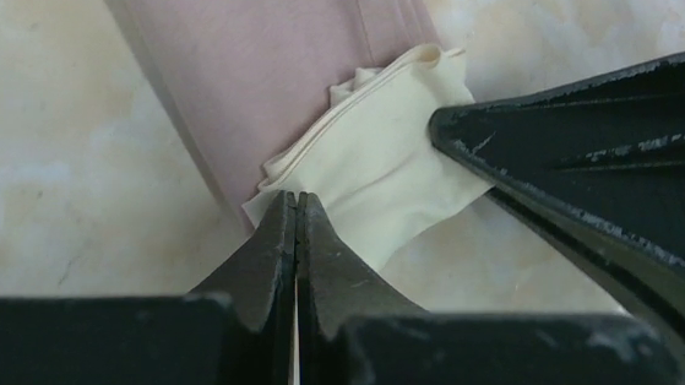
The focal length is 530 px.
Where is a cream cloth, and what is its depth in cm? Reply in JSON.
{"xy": [390, 186], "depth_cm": 15.6}
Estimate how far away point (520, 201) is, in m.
0.15
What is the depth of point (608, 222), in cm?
13.1
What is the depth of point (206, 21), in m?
0.15
